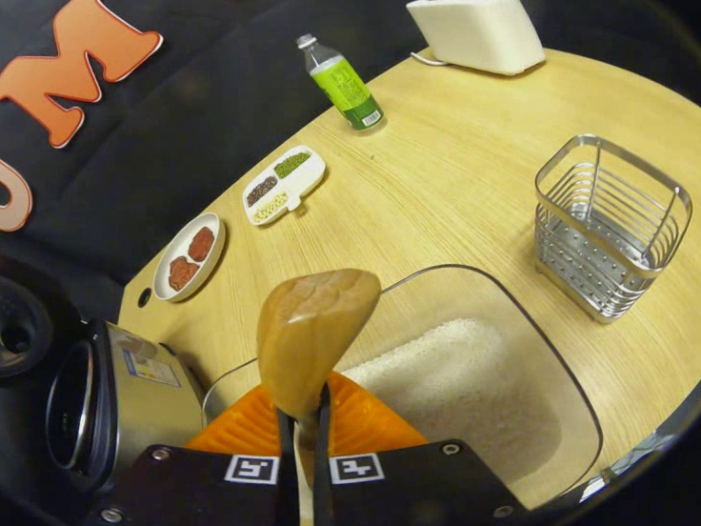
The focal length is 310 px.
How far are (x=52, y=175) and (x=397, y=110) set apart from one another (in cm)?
78.0

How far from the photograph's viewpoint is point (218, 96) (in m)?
0.51

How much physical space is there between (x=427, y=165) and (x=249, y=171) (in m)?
0.46

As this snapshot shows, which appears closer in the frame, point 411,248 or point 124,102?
point 411,248

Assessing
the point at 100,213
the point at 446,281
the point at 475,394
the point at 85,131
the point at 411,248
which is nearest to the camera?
the point at 475,394

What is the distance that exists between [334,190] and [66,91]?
0.63m

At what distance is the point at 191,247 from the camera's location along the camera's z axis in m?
0.55

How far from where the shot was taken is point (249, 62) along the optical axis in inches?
18.81

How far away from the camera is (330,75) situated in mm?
362

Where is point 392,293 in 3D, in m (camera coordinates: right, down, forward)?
(0.042, 0.034, 0.295)

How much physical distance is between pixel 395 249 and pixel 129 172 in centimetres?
61.9

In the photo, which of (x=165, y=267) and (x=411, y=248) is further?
(x=165, y=267)

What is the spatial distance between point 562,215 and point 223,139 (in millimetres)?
658

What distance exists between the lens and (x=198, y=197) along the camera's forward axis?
25.79 inches

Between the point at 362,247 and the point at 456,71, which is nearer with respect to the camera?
the point at 362,247

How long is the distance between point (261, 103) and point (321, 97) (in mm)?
139

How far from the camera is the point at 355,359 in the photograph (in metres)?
0.27

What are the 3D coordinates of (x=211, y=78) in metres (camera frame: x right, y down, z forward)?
(-0.270, -0.429, 0.471)

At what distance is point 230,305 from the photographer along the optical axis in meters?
0.42

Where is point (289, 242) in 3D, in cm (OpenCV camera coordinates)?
(-8.7, -3.3, 42.8)

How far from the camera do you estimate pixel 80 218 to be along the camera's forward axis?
1.756 ft

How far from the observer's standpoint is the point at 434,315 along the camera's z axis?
10.17 inches

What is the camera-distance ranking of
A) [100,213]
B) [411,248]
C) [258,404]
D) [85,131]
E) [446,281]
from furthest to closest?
[100,213] > [85,131] > [411,248] > [446,281] > [258,404]
